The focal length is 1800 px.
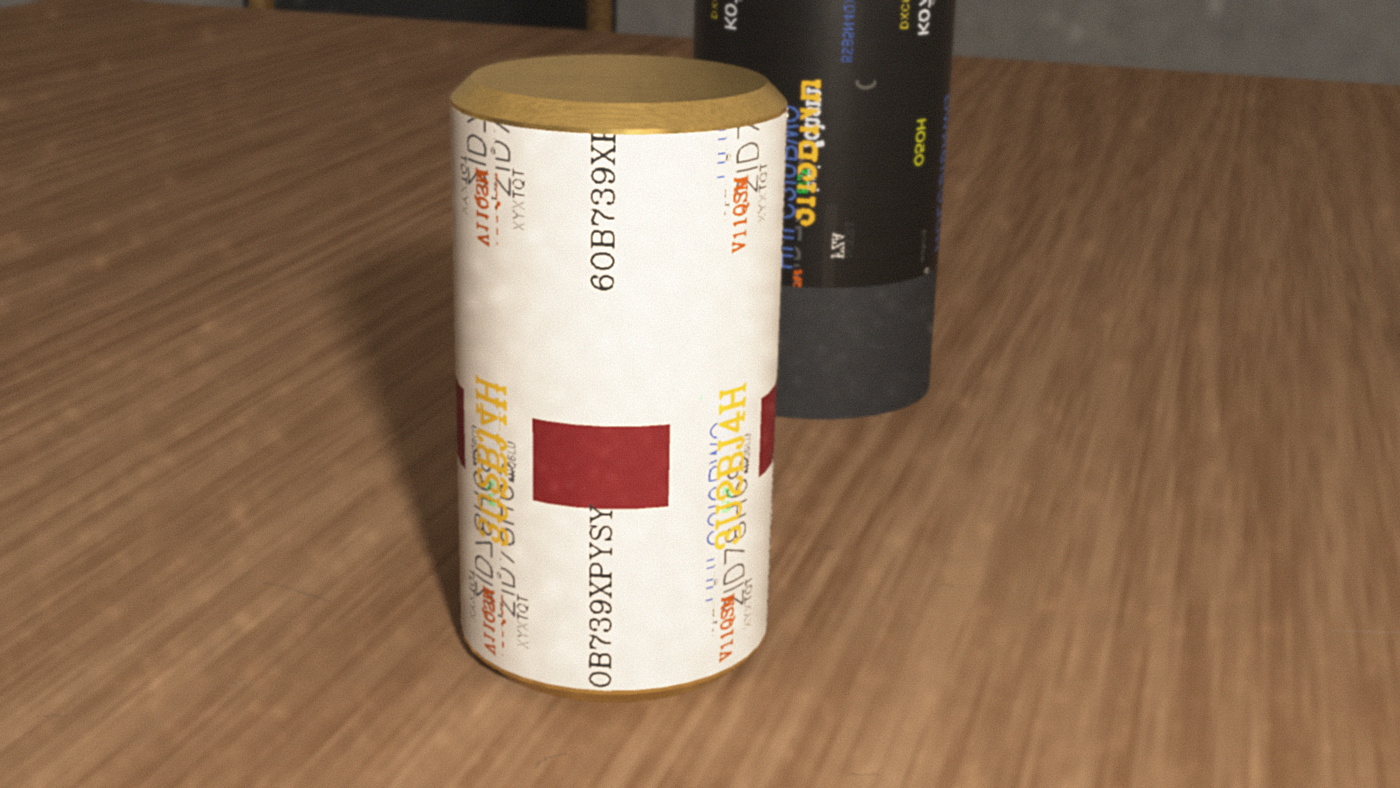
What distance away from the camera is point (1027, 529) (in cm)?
45.5

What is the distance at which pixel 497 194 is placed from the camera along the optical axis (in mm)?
335

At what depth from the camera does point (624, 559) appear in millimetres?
351

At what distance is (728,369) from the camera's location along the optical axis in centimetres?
34.7

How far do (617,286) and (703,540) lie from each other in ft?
0.184

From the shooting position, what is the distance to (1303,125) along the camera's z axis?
100.1 centimetres

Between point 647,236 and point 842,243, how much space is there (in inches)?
7.40

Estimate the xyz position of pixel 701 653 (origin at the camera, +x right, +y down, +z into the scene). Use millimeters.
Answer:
(0, 52, 364)

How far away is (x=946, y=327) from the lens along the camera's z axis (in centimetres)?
61.9

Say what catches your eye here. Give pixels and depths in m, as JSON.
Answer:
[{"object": "can", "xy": [616, 368], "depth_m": 0.338}]

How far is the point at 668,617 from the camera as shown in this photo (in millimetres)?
357

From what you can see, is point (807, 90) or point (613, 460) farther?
point (807, 90)

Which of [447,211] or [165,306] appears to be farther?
[447,211]

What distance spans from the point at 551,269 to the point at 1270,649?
183 millimetres

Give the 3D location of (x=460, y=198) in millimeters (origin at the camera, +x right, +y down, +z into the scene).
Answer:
(-46, -38, 346)

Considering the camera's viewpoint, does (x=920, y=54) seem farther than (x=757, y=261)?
Yes

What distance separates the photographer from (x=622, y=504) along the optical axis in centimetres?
34.7

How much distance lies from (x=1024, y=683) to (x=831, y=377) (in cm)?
16.3
